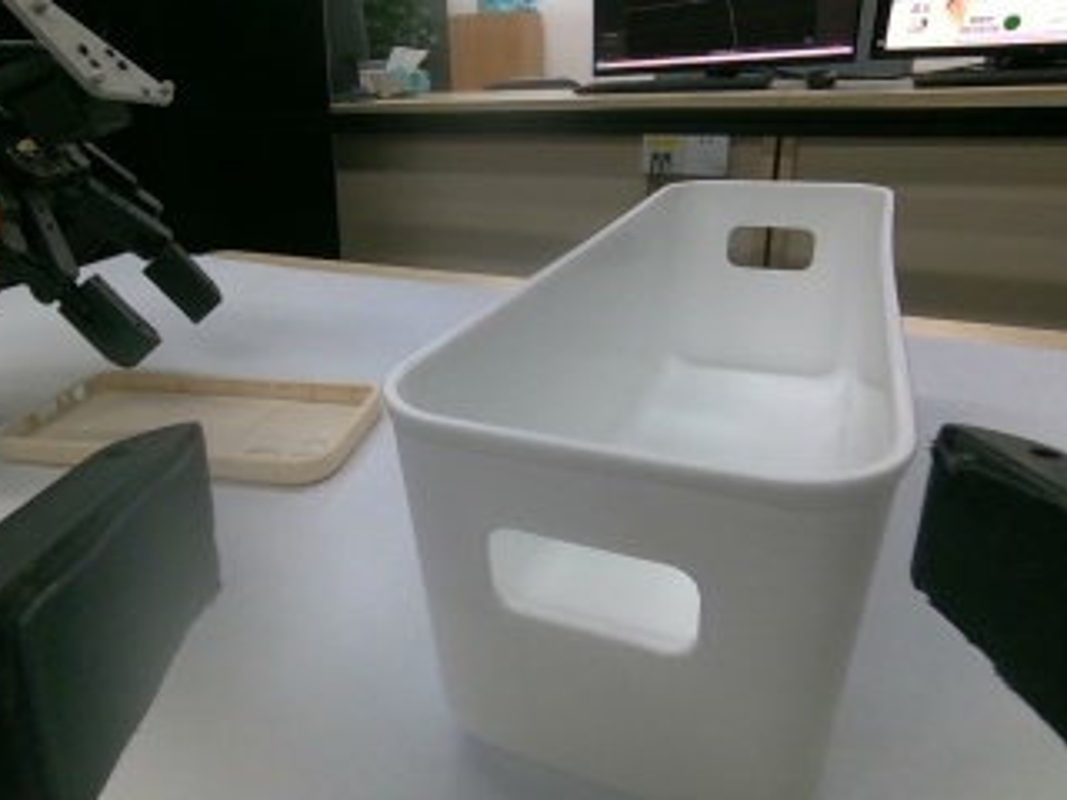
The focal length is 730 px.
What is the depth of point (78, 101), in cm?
33.5
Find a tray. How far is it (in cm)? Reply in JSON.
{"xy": [281, 425], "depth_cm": 34.8}
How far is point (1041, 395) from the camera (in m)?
0.340
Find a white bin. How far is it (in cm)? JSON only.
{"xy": [655, 421], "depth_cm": 32.8}
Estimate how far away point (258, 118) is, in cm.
146.9
